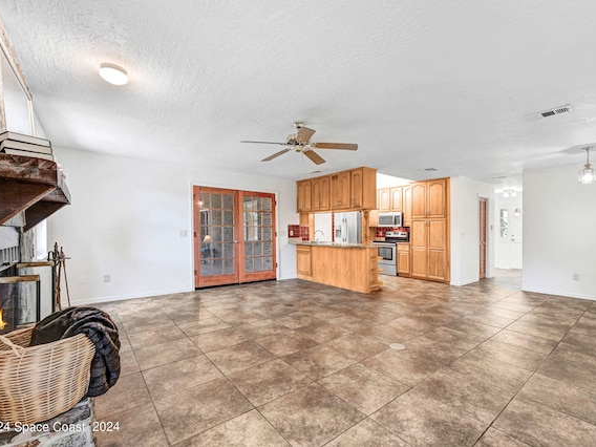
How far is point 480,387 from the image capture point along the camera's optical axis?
81.6 inches

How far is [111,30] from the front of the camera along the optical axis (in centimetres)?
174

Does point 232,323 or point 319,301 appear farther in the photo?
point 319,301

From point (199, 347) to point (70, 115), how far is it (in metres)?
2.77

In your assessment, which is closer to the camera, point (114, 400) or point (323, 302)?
point (114, 400)

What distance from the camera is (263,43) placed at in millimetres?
1813

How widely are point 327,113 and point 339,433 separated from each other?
2620mm

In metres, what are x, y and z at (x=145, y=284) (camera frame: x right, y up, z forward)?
(-2.64, -1.07, 5.00)

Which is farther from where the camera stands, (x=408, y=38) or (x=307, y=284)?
(x=307, y=284)

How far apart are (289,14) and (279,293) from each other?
14.5ft

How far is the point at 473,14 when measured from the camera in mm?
1512

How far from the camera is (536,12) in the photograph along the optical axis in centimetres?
148

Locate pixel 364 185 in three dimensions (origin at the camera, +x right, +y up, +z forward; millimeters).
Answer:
(1258, 713, 5236)

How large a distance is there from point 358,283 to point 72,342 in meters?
4.65

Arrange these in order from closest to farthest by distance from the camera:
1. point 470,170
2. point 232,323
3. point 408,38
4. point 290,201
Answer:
1. point 408,38
2. point 232,323
3. point 470,170
4. point 290,201

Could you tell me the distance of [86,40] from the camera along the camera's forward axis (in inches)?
72.1

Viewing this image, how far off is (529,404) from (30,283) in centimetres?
365

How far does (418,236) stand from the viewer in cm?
659

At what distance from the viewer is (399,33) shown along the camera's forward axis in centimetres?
168

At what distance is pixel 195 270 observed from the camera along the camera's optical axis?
5.55m

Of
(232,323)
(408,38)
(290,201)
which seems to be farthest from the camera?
(290,201)

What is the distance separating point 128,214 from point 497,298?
647cm

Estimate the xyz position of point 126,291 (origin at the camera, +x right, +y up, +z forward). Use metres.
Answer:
(-2.86, -1.14, 4.82)
